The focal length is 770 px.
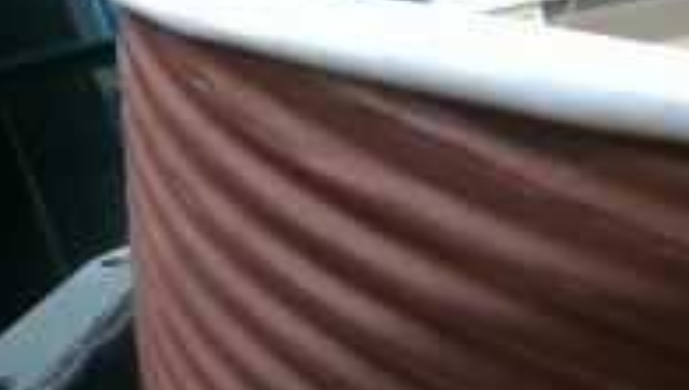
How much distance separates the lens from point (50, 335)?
7.8 cm

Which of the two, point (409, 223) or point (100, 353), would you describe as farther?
point (100, 353)

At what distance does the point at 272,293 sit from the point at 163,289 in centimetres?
1.3

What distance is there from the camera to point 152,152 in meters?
0.061

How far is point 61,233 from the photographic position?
4.676 ft

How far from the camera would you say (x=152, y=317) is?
0.218 feet

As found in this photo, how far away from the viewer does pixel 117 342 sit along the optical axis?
7.8 centimetres

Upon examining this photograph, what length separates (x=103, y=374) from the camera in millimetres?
76

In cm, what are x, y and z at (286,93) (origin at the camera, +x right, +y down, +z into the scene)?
(-0.3, -0.6, 5.0)

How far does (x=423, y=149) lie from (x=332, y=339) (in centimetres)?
1.5

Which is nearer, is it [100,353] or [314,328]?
[314,328]

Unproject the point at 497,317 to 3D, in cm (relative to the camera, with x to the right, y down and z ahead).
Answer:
(1.0, 0.8, 4.8)

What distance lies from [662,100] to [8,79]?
1.273 meters

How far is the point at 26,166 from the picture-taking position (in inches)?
53.42

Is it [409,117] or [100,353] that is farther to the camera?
[100,353]

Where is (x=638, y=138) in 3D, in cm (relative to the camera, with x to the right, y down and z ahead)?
(1.7, -0.3, 4.3)

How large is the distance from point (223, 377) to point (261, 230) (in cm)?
1.3

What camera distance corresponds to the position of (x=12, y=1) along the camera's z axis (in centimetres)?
138.5

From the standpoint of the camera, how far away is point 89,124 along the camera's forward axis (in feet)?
4.765

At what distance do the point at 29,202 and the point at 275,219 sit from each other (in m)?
1.405

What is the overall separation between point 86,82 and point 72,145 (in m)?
0.115
